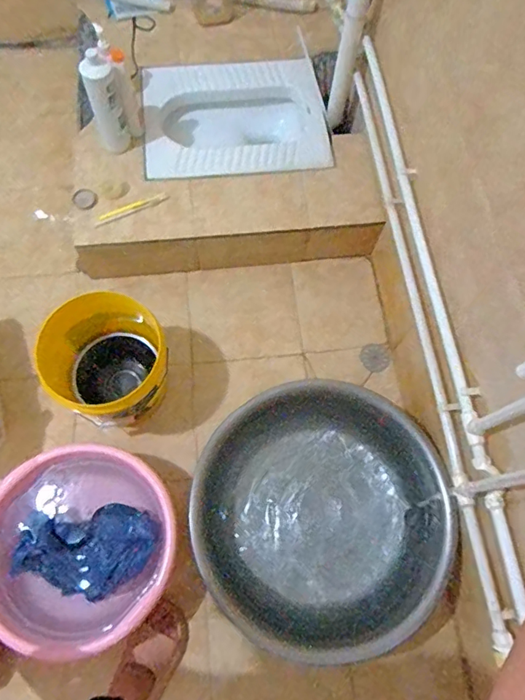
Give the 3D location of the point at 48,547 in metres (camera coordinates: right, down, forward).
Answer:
(-0.454, 0.418, 1.017)

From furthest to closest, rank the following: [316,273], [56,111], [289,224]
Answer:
[56,111] > [316,273] > [289,224]

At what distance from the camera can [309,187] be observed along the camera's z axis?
1.32m

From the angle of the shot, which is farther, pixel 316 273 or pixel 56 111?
pixel 56 111

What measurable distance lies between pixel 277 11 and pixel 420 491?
5.034ft

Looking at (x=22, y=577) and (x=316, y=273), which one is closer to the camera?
(x=22, y=577)

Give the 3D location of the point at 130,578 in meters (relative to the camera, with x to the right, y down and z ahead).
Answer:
(-0.278, 0.479, 1.005)

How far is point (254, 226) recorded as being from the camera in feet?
4.17

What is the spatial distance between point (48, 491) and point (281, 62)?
1.41m

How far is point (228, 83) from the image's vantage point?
1469 mm

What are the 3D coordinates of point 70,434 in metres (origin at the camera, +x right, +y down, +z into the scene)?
(-0.499, 0.220, 1.245)

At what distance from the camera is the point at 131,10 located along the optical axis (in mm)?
1509

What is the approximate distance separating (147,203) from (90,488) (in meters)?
0.71

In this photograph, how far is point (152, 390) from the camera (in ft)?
3.51

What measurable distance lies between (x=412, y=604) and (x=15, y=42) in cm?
218.3

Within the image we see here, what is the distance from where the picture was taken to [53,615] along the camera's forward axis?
38.23 inches

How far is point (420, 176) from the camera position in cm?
103.5

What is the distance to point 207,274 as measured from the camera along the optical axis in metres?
1.38

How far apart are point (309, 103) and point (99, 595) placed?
1418 mm

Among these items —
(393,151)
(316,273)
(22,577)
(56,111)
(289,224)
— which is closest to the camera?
(22,577)

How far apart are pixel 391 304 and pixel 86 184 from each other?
89.7 cm

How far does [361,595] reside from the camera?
107.5 centimetres
